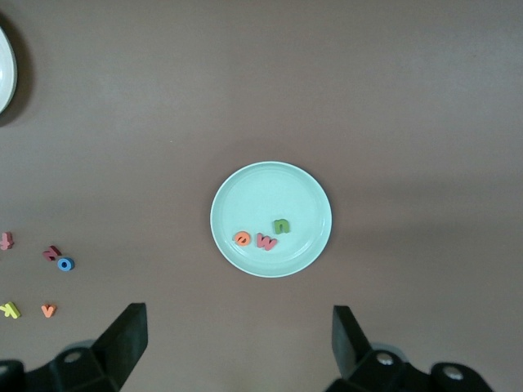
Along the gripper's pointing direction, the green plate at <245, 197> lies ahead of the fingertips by 36.9 centimetres.
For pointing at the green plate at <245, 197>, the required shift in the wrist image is up.
